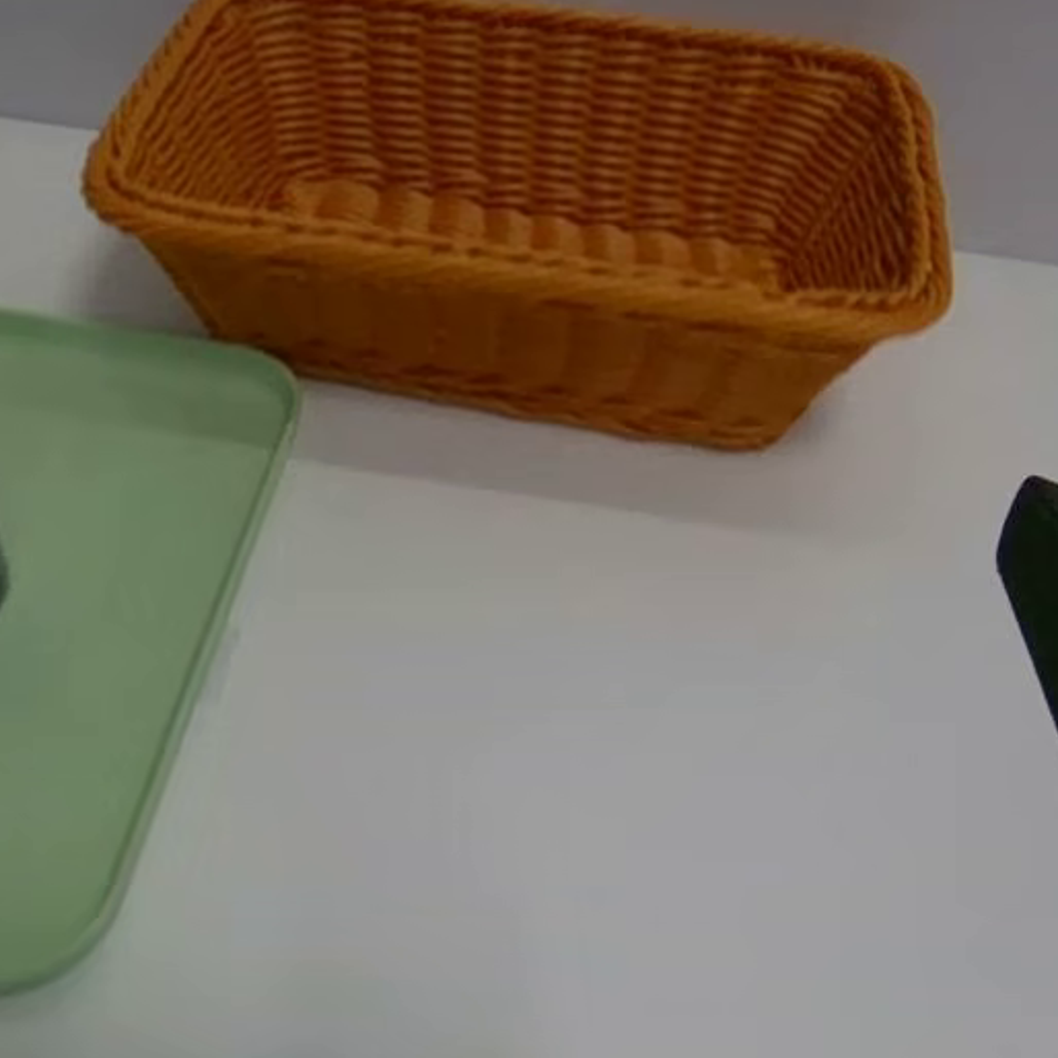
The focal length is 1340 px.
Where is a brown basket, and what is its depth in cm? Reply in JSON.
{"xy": [521, 208], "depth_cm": 59.2}
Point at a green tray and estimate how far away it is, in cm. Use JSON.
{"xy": [120, 425], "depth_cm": 48.4}
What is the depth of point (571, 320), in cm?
43.9
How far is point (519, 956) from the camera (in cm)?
35.5
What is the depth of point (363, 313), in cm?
46.5
